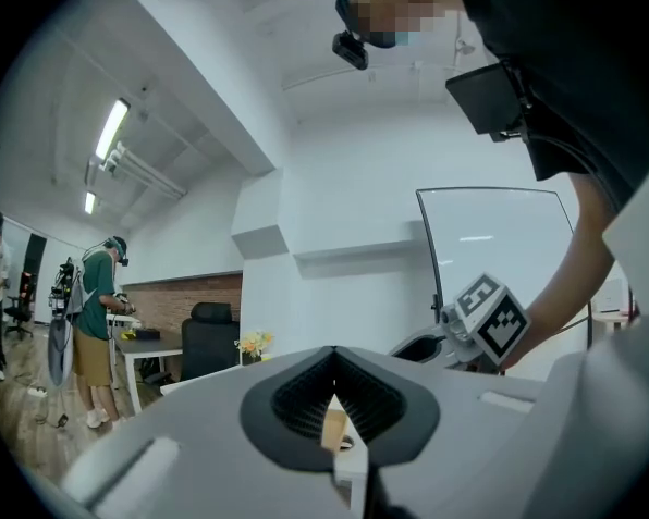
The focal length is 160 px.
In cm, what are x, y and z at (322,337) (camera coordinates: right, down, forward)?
(-1.4, 54.5, 108.1)

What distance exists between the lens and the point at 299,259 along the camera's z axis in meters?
1.242

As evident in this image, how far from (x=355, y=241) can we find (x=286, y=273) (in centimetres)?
49.7

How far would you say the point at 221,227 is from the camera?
61.40 inches

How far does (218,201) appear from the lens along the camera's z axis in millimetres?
1732

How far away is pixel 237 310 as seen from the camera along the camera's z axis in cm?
137.2

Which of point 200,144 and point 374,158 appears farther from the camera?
point 200,144

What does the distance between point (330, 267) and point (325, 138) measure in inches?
50.18

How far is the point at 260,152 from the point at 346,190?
0.691 metres

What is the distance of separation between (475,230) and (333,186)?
98.6 cm

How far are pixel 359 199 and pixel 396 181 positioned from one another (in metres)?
0.313

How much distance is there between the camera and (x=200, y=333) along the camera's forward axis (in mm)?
1102

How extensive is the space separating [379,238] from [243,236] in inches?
36.47

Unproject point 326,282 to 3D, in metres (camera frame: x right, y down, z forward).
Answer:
(0.011, 0.165, 1.184)

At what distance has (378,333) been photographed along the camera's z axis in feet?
3.234

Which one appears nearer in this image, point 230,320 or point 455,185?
point 455,185

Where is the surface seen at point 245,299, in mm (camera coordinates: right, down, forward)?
(-581, 292, 1138)

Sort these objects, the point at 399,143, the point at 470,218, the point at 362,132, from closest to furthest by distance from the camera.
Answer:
the point at 470,218 → the point at 399,143 → the point at 362,132

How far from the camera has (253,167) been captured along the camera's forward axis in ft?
3.881

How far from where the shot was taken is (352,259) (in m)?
1.173

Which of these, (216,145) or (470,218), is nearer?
(470,218)

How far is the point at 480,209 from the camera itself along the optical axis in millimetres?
705

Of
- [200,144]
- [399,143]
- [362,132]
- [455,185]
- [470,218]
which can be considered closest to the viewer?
[470,218]
